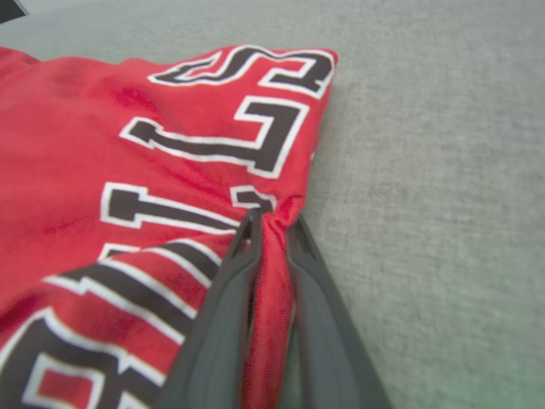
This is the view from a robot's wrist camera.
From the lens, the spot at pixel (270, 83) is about 91 millimeters away.
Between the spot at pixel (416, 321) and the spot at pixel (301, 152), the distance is 57 millimeters.
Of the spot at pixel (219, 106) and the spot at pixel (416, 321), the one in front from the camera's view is the spot at pixel (416, 321).
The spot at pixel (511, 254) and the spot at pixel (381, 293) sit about 37 millimeters from each other.
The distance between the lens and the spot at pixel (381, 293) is 74 millimeters.
